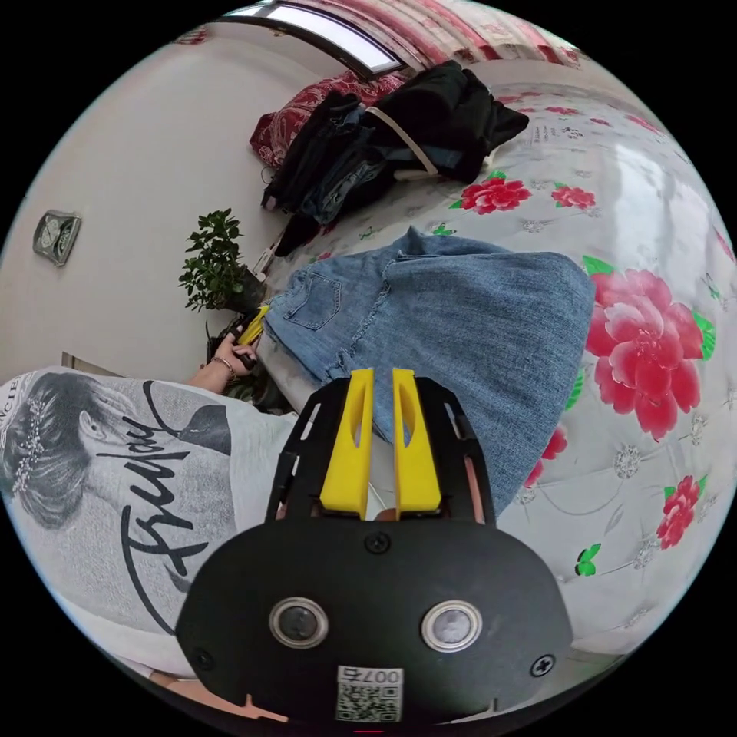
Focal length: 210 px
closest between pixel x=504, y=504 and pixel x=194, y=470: pixel x=194, y=470
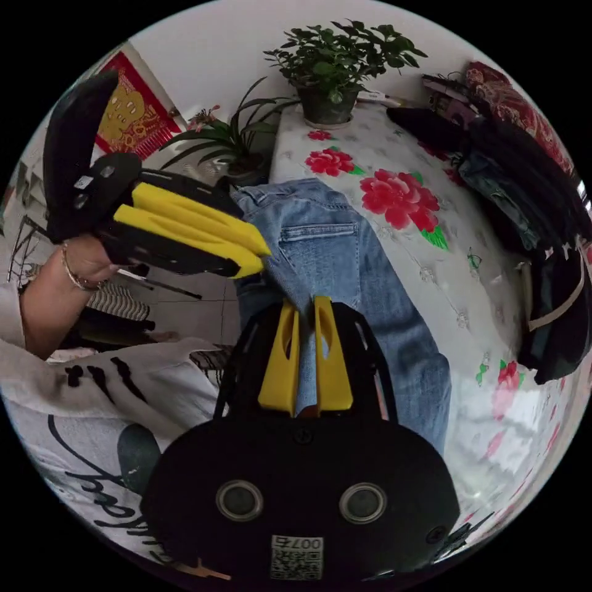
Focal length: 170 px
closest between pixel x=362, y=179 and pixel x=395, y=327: pixel x=395, y=327
